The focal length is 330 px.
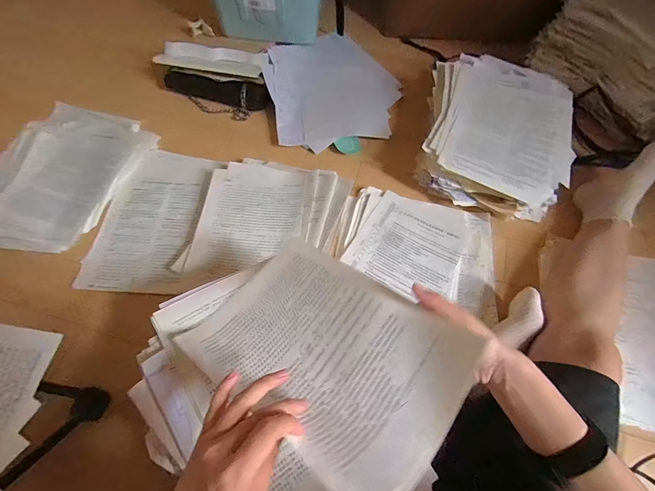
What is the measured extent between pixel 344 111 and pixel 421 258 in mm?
408

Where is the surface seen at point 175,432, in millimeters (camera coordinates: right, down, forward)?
(-162, 200, 351)

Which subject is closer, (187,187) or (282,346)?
(282,346)

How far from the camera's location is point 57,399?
46.2cm

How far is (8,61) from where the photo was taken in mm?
935

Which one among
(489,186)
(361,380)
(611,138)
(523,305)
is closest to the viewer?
(361,380)

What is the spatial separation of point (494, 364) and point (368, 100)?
0.679 meters

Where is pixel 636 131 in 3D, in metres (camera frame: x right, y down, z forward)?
(0.693, -0.255, 0.737)

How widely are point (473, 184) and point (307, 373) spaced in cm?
47.2

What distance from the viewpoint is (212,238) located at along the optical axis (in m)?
0.607

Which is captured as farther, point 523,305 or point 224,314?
point 523,305

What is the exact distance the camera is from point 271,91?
2.511ft

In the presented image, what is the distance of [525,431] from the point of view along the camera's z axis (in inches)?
12.39

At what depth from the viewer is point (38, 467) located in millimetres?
412

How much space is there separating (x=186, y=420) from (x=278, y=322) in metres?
0.142

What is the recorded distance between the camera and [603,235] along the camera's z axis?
0.579 m

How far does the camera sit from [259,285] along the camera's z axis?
0.418 m

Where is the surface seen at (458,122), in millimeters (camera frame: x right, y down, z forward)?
(256, -241, 644)

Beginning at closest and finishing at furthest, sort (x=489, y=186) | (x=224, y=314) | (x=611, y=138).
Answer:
(x=224, y=314)
(x=489, y=186)
(x=611, y=138)

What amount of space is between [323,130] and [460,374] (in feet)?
2.044

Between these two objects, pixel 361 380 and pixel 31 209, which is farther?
pixel 31 209

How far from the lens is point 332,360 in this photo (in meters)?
0.336

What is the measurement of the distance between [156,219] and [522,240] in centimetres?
72.8
